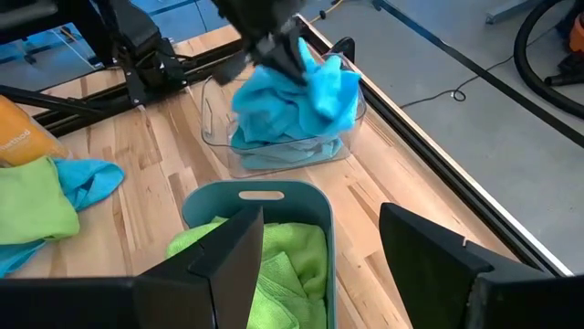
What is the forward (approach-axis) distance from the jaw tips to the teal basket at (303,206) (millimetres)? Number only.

253

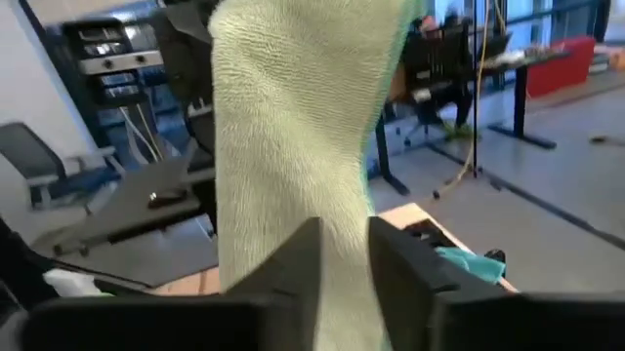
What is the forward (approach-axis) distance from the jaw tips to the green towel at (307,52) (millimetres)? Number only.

48

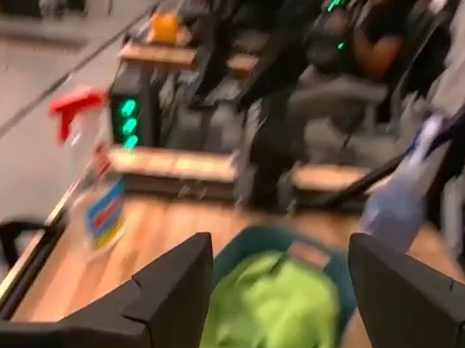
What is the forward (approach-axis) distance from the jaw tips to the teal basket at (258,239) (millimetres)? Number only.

399

